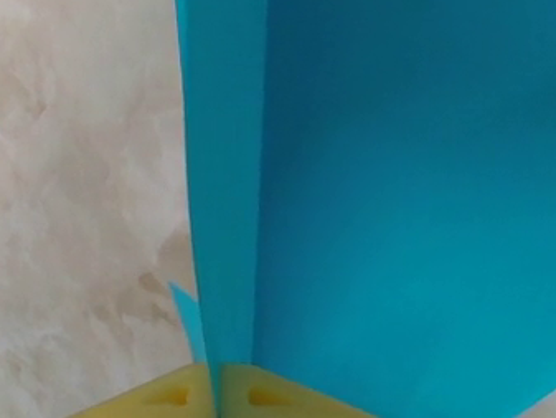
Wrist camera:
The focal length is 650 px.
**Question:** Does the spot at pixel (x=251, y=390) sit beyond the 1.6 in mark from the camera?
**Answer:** Yes

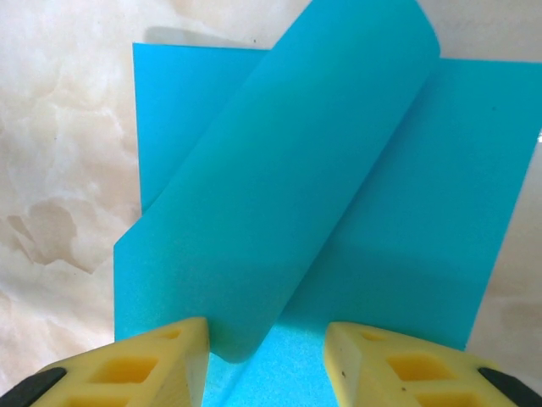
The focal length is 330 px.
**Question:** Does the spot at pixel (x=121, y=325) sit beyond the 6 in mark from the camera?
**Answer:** No

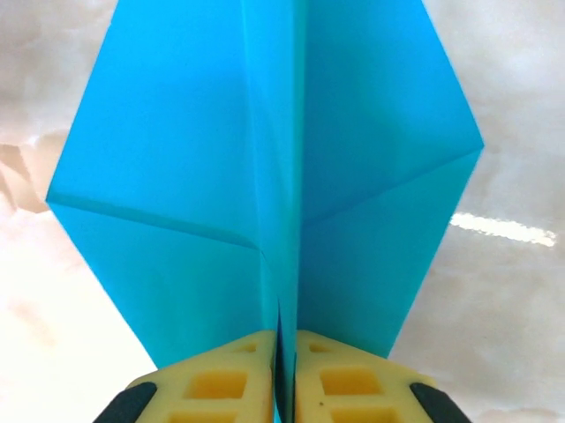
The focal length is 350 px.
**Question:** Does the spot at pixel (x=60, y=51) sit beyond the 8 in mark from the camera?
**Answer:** No

